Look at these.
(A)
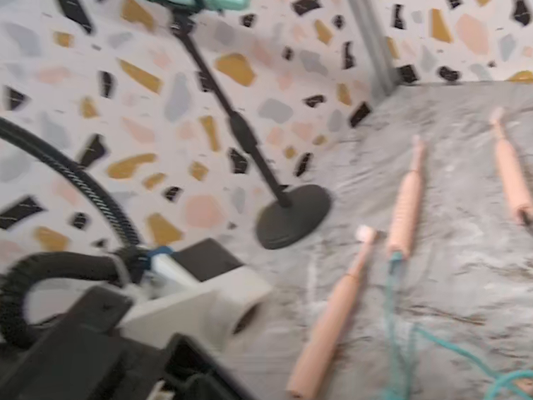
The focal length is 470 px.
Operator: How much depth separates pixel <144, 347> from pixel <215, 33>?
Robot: Roughly 603 mm.
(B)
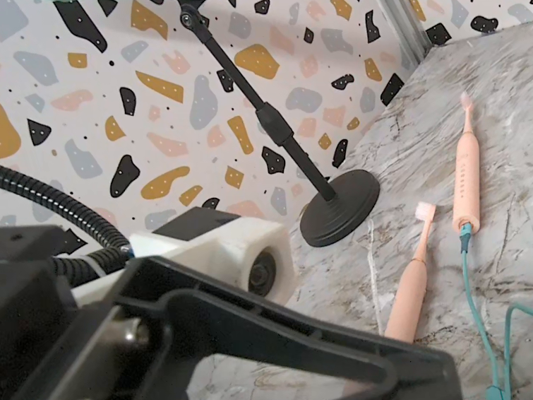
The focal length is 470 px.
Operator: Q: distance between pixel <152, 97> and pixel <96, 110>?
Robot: The distance is about 64 mm.
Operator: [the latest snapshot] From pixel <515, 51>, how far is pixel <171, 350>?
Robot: ~625 mm
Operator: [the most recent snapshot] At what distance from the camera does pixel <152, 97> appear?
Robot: Maybe 674 mm.
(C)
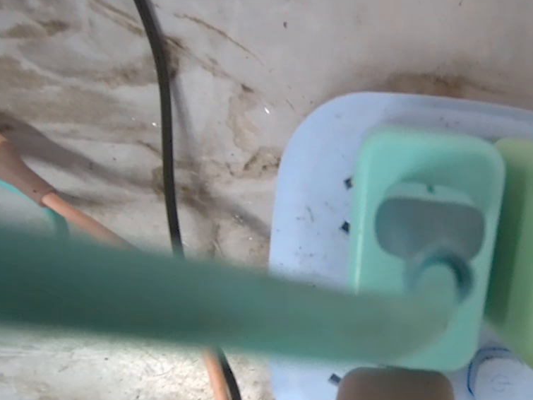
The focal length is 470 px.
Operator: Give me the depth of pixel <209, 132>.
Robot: I'd estimate 159 mm.
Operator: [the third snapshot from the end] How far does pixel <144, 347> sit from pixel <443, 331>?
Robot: It's about 285 mm.
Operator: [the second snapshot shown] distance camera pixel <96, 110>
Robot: Roughly 651 mm.
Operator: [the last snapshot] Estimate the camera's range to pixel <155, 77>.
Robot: 159 mm from the camera.
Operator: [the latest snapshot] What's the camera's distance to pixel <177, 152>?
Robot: That's 161 mm.
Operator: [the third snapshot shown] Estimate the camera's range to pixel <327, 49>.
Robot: Approximately 150 mm.
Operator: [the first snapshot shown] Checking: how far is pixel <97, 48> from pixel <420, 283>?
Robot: It comes to 501 mm.
